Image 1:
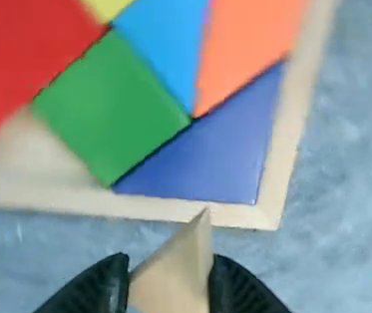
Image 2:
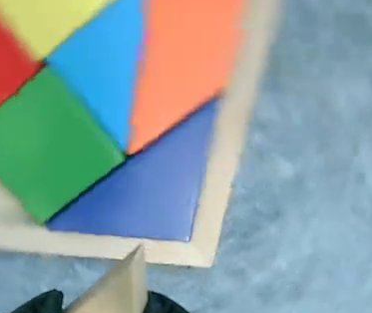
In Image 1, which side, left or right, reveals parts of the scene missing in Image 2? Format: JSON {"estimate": "left"}
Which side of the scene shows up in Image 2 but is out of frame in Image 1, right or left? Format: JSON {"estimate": "right"}
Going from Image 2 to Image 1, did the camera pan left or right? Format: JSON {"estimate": "left"}
